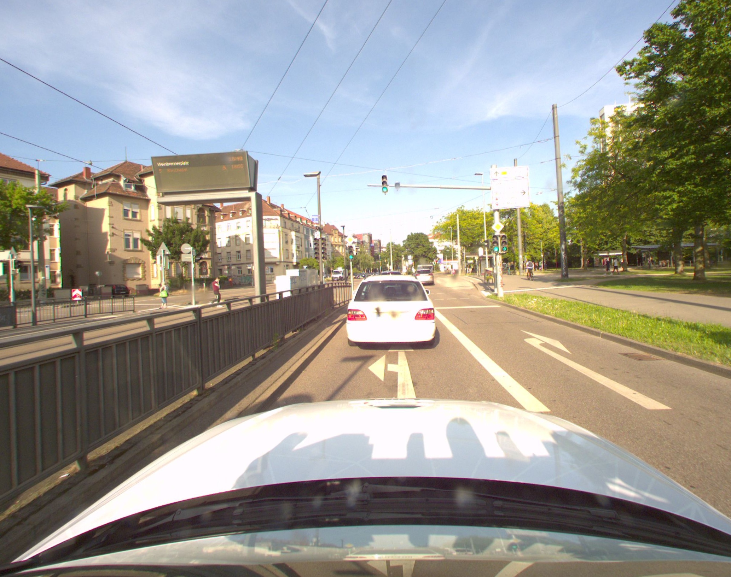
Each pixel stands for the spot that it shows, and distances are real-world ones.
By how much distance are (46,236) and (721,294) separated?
2019 inches

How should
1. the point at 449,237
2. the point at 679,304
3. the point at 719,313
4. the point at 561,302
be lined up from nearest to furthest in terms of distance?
the point at 719,313 → the point at 679,304 → the point at 561,302 → the point at 449,237

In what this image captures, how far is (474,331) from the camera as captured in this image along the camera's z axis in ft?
27.9

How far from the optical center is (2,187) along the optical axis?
29.0 metres

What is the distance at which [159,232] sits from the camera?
128 ft

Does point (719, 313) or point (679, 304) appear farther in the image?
point (679, 304)

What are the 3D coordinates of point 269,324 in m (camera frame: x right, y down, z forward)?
(-1.66, 0.61, 6.17)

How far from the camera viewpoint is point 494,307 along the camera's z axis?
13.4 meters

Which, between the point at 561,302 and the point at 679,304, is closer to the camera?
the point at 679,304

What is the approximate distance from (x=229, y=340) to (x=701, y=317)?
998 cm

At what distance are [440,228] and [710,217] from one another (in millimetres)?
55989

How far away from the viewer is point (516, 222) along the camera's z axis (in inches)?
1804

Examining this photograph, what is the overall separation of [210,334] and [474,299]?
14.9 m

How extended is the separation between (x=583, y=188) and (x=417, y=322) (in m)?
20.0

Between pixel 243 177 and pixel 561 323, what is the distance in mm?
8540

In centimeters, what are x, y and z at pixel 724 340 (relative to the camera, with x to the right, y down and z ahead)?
(616, 88, 556)

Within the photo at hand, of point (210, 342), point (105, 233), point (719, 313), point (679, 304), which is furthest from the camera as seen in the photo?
point (105, 233)

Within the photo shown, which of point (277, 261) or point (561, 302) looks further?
point (277, 261)

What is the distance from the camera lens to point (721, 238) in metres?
11.9

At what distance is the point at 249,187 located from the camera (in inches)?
236

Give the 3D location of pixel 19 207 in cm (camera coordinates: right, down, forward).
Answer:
(-2584, -606, 2711)

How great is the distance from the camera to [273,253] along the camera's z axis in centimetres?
7371

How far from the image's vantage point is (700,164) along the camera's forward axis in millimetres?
11435
